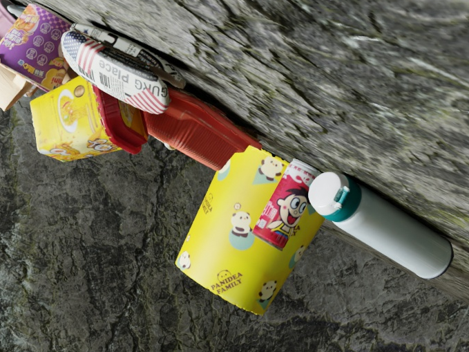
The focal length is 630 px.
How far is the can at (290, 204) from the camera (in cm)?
96.0
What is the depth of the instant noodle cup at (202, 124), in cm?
91.0
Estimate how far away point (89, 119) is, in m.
0.773
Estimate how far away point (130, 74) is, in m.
0.690
